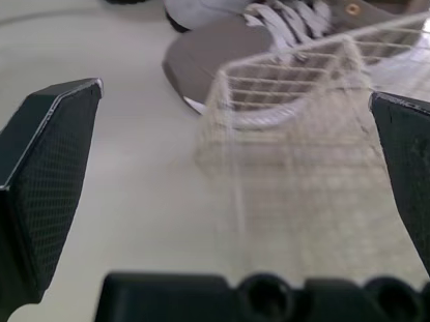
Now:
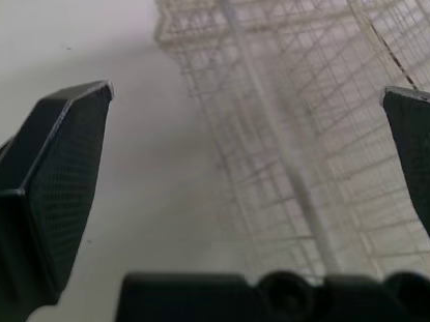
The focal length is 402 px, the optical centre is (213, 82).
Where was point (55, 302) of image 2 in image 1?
on the gripper
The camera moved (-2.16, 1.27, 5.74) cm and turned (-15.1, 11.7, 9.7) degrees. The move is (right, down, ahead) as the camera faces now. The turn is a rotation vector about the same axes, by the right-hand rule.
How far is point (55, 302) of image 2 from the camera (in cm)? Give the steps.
Same point in image 1: it moves with the camera, so can't triangulate
Depth: about 6.8 cm
